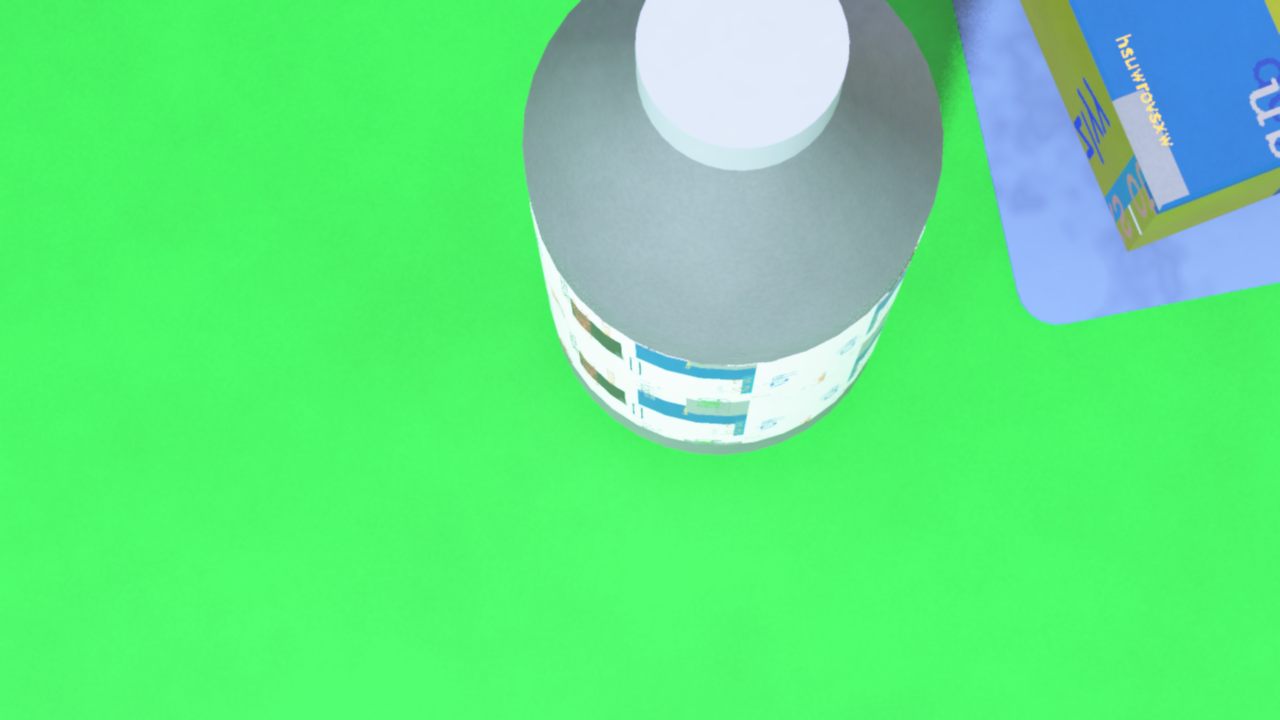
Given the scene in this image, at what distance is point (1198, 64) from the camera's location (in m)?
0.543

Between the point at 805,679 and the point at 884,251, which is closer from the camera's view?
the point at 884,251

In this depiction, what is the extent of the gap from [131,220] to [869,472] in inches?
6.18

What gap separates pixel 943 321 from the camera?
575mm

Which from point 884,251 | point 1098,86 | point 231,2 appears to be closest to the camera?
point 884,251

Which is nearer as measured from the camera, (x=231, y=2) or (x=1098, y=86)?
(x=1098, y=86)

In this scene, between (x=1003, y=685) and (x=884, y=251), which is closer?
(x=884, y=251)

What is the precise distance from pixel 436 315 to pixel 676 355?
0.121 meters

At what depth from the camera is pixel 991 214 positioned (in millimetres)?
579

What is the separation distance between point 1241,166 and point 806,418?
9.5cm

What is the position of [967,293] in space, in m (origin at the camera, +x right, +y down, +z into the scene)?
(0.066, -0.013, 0.576)

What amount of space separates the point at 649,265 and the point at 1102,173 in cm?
16.1

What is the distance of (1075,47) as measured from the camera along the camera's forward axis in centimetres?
55.4

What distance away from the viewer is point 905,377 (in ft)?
1.881

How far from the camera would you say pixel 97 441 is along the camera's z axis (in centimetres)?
57.2

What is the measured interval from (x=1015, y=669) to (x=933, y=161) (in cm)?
14.8

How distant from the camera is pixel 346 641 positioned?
1.854 feet

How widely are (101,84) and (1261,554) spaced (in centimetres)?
25.2

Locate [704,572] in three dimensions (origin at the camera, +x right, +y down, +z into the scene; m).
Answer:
(0.013, 0.042, 0.567)

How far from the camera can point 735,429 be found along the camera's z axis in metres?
0.537

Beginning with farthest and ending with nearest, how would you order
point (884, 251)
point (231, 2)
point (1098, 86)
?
point (231, 2) → point (1098, 86) → point (884, 251)

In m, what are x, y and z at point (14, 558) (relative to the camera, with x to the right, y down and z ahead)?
(-0.124, 0.039, 0.568)

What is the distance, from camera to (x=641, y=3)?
438mm
